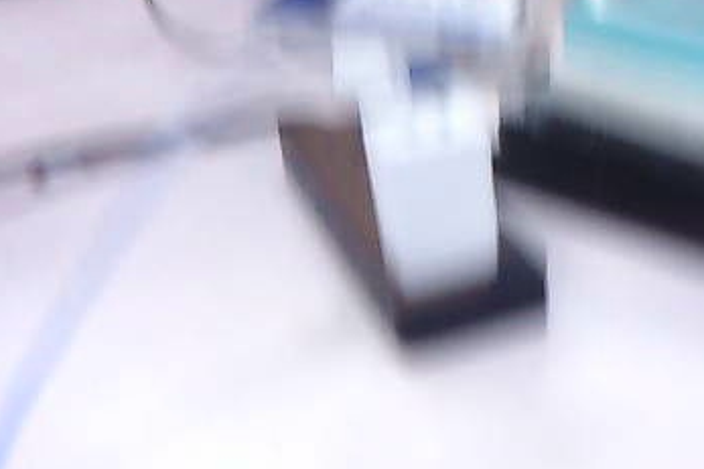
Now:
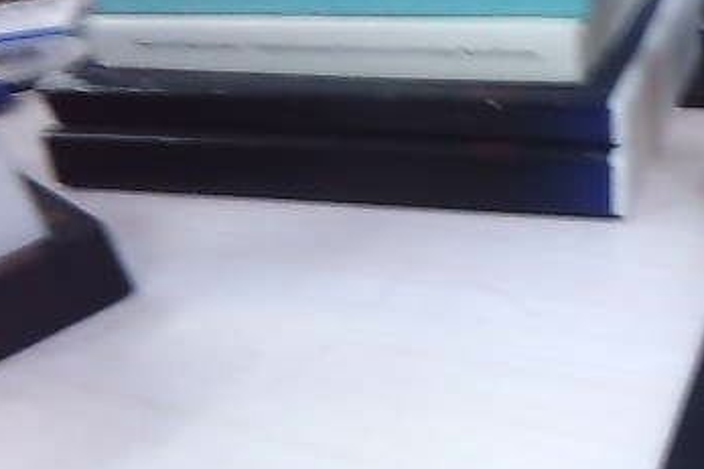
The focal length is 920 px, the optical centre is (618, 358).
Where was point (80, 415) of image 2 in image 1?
[495, 432]
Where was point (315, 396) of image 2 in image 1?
out of view
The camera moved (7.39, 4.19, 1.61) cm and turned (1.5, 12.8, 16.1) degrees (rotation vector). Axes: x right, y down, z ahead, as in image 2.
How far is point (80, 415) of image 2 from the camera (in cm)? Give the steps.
Same point in image 1: (495, 432)
Lens distortion: small
Without the rotation = (495, 432) rotated by (-1.5, -12.8, -16.1) degrees = (309, 524)
Disparity in x = 309 - 80 = 229 px
Pixels from centre = 309 - 618 = -309 px
Depth = (focal length × move right - pixels from centre × move ahead) / disparity = (920 × 7.39 - (-309) × 1.61) / 229 = (6798.8 - (-497.49)) / 229 = 7296.29 / 229 = 31.9 cm
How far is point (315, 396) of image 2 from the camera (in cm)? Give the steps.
Same point in image 1: out of view, so can't triangulate
Depth ≈ 32.4 cm
